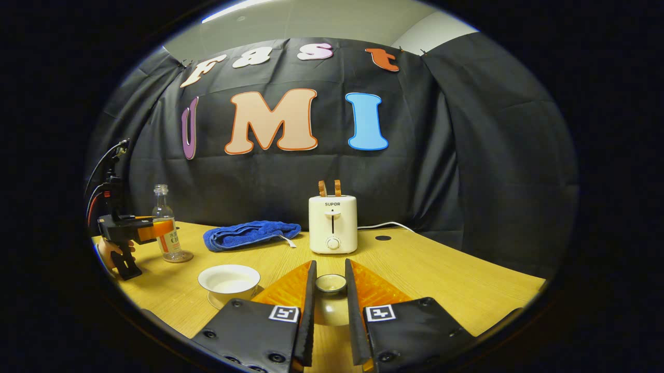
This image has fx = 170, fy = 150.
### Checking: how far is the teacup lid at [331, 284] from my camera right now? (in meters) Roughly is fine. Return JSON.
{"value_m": 0.11}

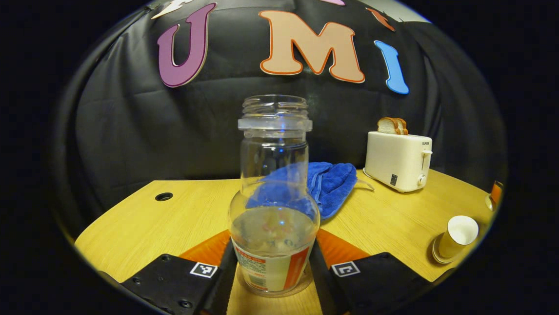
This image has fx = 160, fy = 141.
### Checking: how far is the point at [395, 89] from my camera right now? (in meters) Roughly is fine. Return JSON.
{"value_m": 0.42}

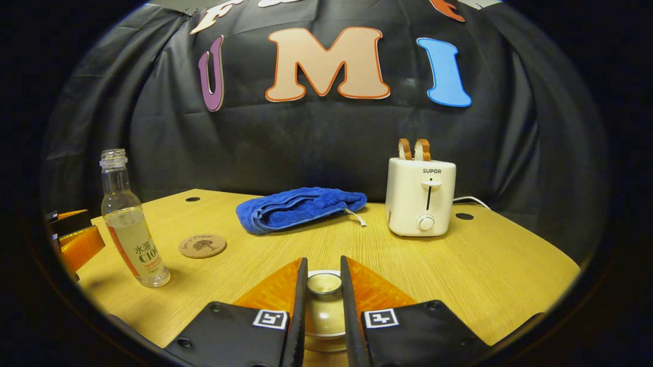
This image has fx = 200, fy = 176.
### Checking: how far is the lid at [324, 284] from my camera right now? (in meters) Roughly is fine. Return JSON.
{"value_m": 0.11}

